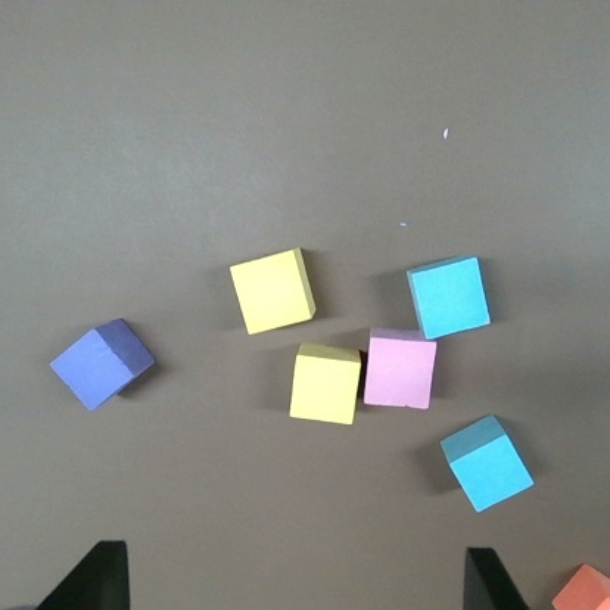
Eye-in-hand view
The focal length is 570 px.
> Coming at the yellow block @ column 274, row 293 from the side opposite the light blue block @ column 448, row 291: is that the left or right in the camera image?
left
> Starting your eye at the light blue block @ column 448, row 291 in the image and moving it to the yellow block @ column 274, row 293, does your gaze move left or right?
left
